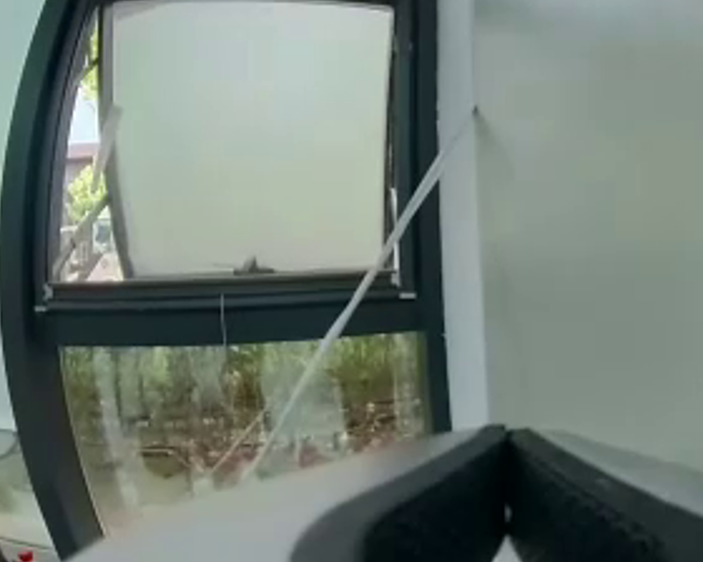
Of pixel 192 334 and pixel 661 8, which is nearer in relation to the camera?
pixel 661 8

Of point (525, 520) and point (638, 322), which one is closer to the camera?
point (525, 520)

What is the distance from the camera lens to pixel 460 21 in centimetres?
60.3

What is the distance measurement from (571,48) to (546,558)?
1.186 feet

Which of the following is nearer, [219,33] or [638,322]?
[638,322]

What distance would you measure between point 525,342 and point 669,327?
227mm

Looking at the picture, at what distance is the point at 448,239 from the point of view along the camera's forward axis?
2.429ft

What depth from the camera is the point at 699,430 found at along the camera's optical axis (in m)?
0.153

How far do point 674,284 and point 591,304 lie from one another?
0.095 metres

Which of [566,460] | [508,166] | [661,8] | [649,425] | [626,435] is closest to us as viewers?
[566,460]

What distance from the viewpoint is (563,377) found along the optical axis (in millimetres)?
316

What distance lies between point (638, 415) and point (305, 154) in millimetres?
870

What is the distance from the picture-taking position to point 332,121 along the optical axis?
904mm

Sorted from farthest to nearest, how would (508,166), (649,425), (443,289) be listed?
(443,289) → (508,166) → (649,425)

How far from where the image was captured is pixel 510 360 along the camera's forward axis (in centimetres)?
44.5

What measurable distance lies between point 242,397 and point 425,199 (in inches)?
24.55

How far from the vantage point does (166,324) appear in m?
0.831

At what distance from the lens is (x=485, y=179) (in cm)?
49.4

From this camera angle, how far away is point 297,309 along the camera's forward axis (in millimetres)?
813

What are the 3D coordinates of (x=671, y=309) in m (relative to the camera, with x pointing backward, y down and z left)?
(-0.173, 0.023, -0.189)

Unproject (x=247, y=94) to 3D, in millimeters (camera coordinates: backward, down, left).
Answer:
(-901, -436, 274)

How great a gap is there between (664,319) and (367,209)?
0.784 m

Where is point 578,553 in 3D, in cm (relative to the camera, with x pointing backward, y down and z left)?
(-6.2, 6.1, -4.2)
